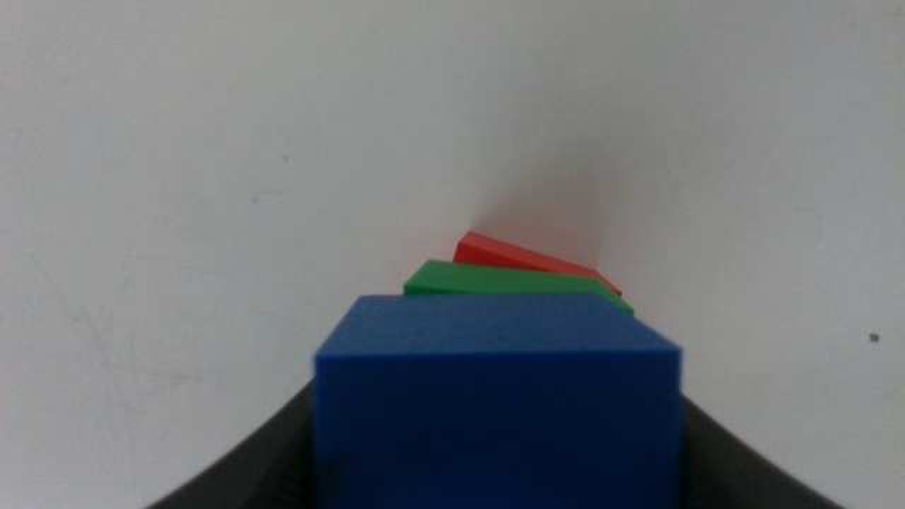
**Are the gripper fingertips closer than 2 inches to the blue cube? Format: JSON**
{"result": true}

